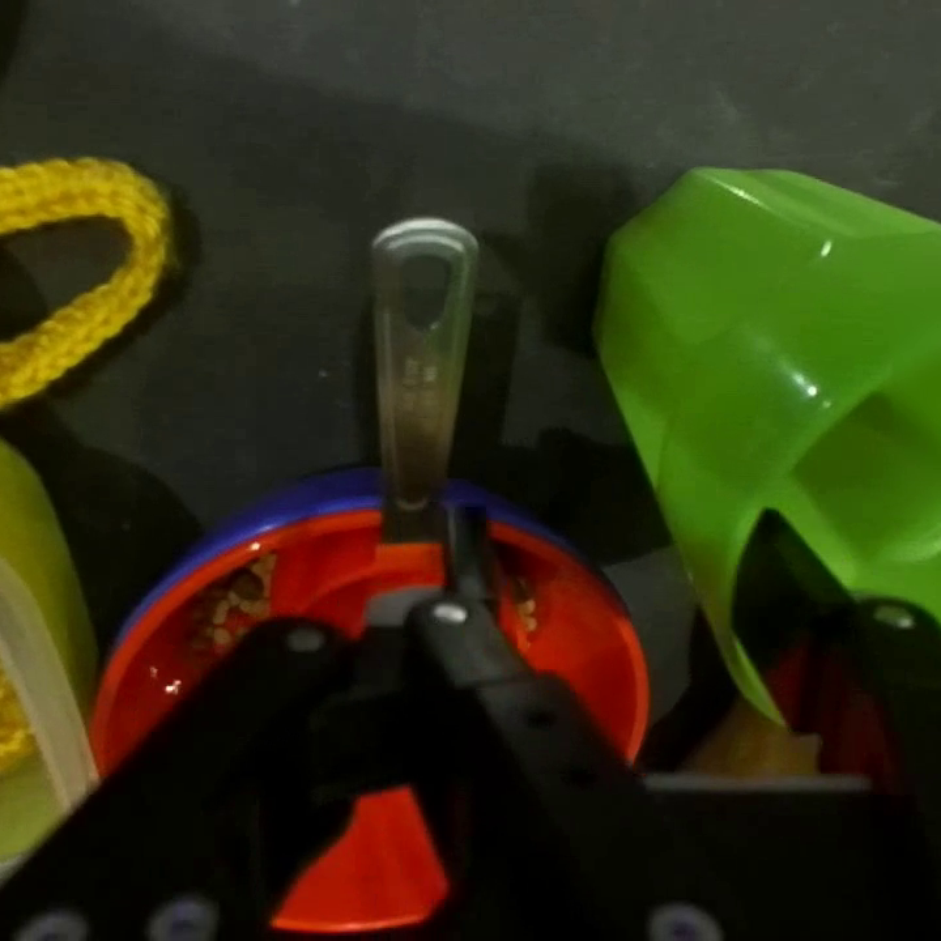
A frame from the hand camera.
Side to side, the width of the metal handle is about 17 mm.
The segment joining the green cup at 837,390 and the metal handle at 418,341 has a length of 79 mm.
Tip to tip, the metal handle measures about 60 mm.
